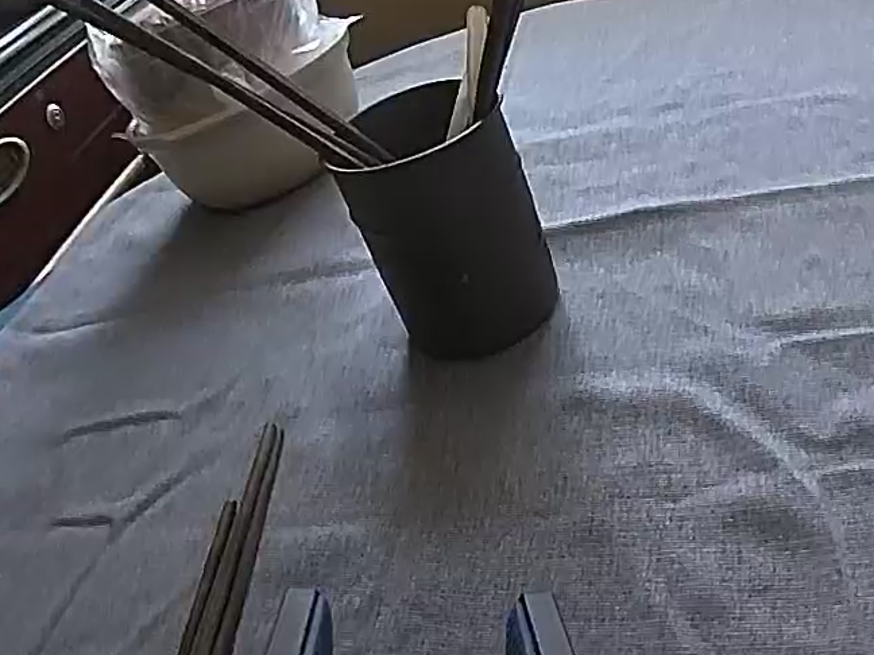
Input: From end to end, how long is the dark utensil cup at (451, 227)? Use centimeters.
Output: Estimated 12.7 centimeters.
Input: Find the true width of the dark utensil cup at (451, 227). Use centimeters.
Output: Around 7.2 centimeters, I'd say.
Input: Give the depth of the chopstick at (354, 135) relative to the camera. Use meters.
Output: I'd estimate 0.354 meters.
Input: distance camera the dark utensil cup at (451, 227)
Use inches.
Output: Somewhere near 12.9 inches.
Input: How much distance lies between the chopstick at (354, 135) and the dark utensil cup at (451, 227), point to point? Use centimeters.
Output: Roughly 6.7 centimeters.
